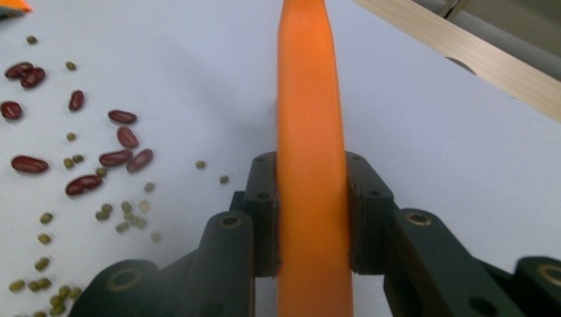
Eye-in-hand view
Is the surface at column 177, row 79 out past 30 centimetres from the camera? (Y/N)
N
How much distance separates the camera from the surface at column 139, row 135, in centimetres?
16.9 centimetres
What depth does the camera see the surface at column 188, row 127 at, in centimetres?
17.7 centimetres
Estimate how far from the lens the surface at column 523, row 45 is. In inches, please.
42.7 inches
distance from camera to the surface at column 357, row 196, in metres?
0.075 metres
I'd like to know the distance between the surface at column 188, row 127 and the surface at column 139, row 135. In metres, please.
0.028 metres
